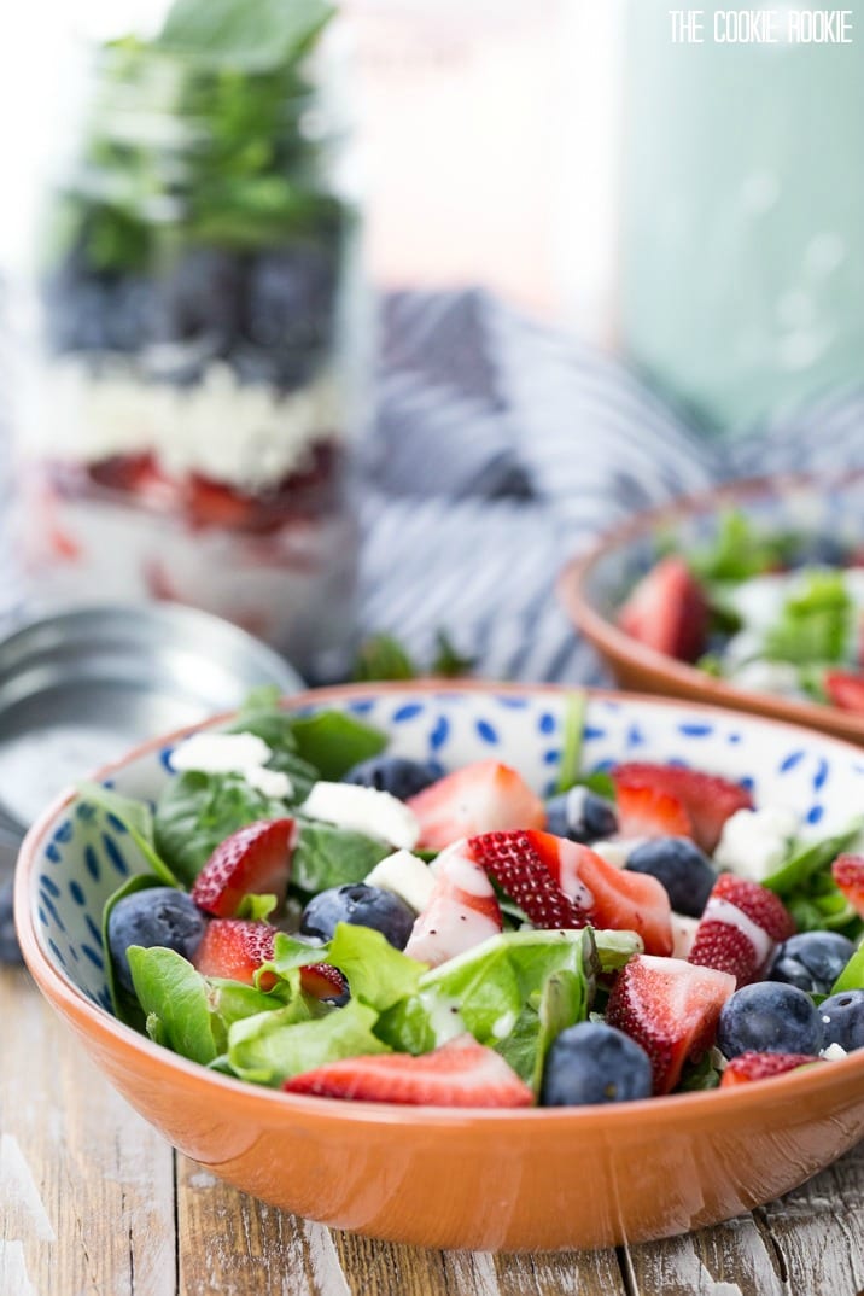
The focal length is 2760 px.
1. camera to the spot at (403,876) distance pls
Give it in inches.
18.8
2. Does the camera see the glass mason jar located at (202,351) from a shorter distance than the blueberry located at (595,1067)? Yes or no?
No
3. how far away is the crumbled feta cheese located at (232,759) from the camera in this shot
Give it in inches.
20.5
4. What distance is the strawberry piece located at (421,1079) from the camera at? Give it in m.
0.418
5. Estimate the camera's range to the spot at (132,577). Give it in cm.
68.7
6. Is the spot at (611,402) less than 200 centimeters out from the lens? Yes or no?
Yes
